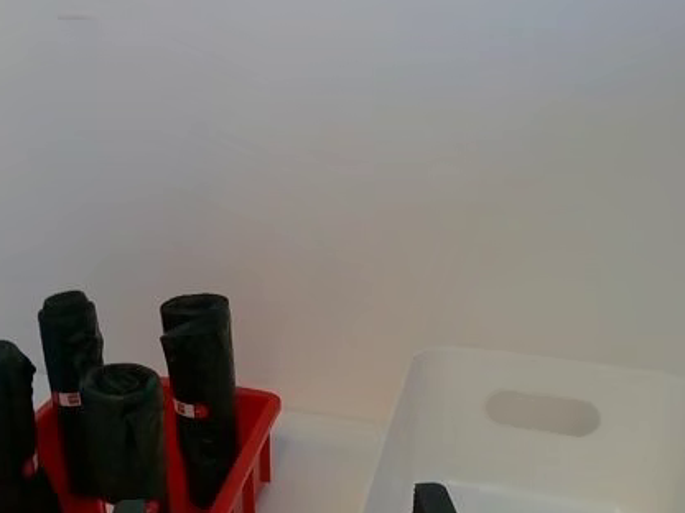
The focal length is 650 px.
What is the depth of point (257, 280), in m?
0.584
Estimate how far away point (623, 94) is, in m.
0.448
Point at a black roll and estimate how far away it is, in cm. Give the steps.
Location: (196, 321)
Edge pixels: (174, 402), (234, 398)
Size in the image = √((234 − 174)² + (402 − 398)²) = 60 px
Real size ≈ 4.1 cm
Depth = focal length × real size ÷ size in the image = 650 × 4.1 ÷ 60 = 44.4 cm
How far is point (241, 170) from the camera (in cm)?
55.0
